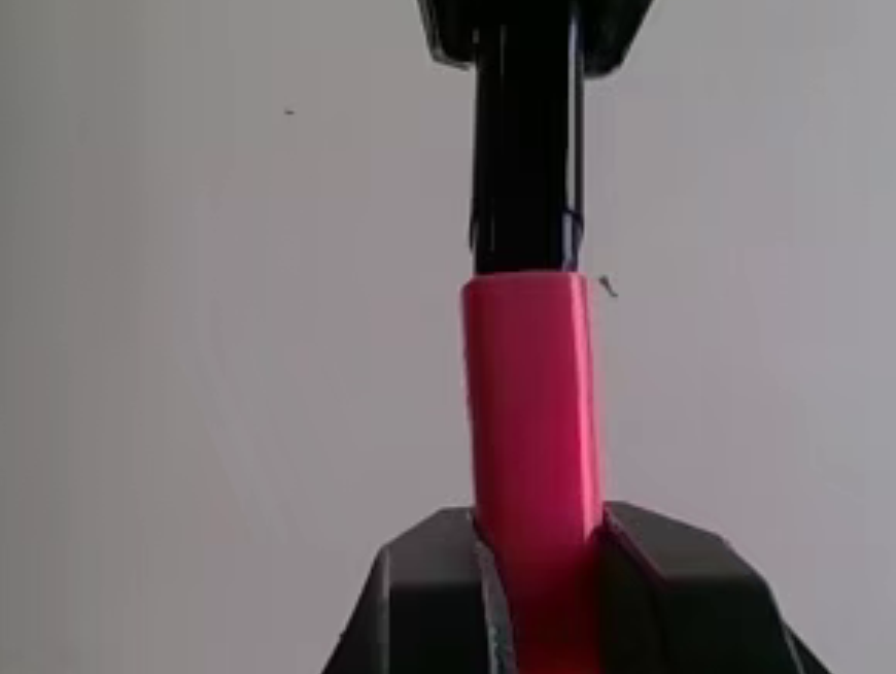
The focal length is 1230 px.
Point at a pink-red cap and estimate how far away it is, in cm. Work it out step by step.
Position in the image: (532, 459)
Endpoints: (473, 485), (599, 476)
Size in pixels = √((599 - 473)² + (485 - 476)²) = 126 px
Physical size ≈ 1.0 cm
Distance from the camera = focal length × physical size / size in pixels = 1230 × 1.0 / 126 = 9.8 cm
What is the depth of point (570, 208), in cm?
10.1
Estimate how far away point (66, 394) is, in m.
0.160
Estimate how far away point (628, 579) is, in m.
0.086
